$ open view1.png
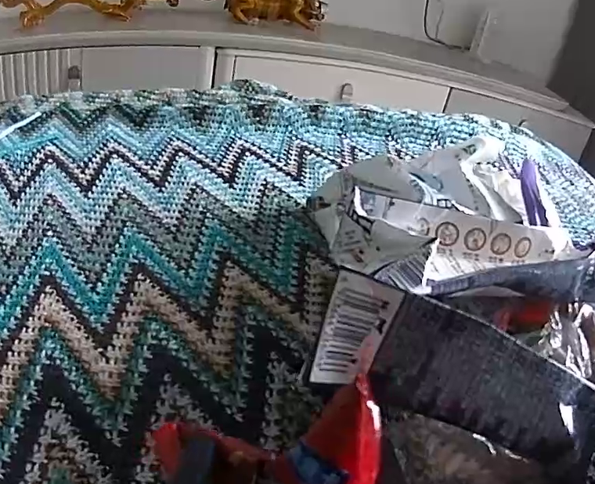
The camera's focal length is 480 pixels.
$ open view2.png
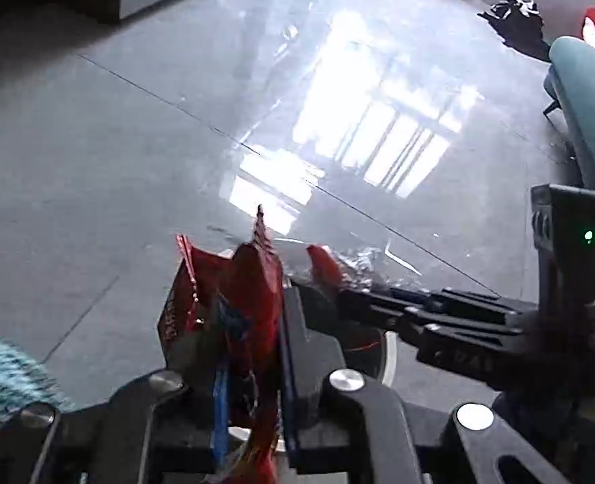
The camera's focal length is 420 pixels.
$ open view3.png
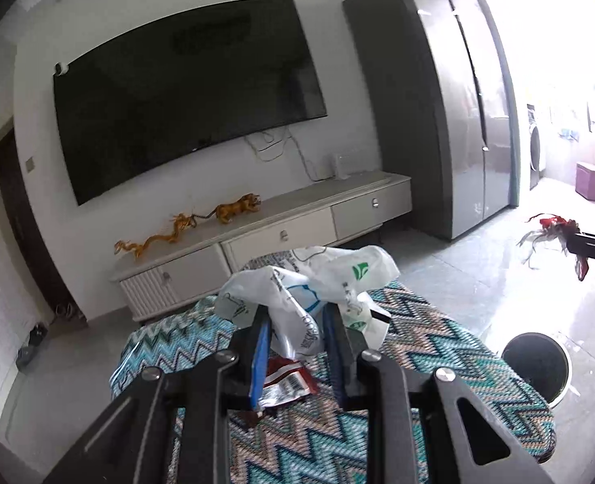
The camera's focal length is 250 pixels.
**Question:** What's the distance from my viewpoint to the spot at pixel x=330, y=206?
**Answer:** 129.7 cm.

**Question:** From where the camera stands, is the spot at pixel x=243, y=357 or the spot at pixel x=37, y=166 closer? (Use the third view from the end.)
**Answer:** The spot at pixel x=243, y=357.

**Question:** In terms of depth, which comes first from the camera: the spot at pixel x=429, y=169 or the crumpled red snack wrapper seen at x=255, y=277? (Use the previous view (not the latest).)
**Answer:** The crumpled red snack wrapper seen at x=255, y=277.

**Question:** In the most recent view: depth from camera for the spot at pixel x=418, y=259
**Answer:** 124.8 cm.

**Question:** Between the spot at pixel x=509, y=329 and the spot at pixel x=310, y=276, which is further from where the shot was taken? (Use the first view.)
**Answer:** The spot at pixel x=310, y=276.

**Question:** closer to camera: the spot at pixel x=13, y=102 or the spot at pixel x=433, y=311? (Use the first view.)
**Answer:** The spot at pixel x=433, y=311.

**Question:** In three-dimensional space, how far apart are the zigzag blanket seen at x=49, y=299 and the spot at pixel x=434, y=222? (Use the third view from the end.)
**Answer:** 16.7 cm.

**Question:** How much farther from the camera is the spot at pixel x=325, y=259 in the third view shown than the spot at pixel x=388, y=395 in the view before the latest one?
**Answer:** 5.1 cm.

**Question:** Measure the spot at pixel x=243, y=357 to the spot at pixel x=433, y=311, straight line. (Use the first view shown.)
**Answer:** 7.8 cm.

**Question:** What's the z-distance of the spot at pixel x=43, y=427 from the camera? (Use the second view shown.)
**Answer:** 6.5 cm.

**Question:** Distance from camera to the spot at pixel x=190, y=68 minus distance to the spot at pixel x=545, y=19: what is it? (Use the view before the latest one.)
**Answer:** -134.5 cm.

